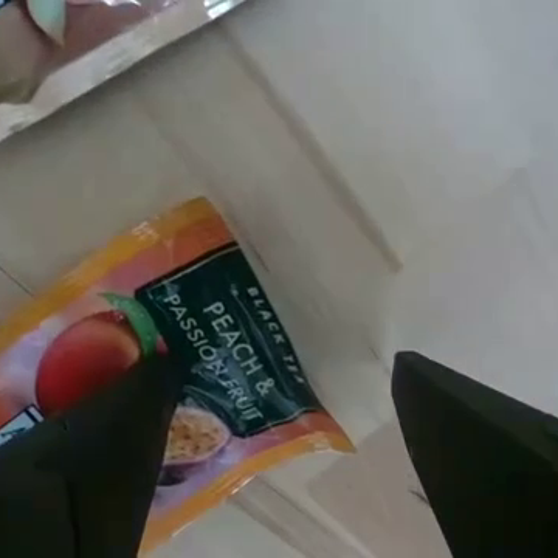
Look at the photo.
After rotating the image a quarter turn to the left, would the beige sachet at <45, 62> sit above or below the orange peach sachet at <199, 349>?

Below.

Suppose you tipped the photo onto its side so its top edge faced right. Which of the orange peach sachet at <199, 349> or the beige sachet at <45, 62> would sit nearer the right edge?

The beige sachet.

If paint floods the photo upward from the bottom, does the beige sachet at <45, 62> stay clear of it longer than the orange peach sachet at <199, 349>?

Yes.

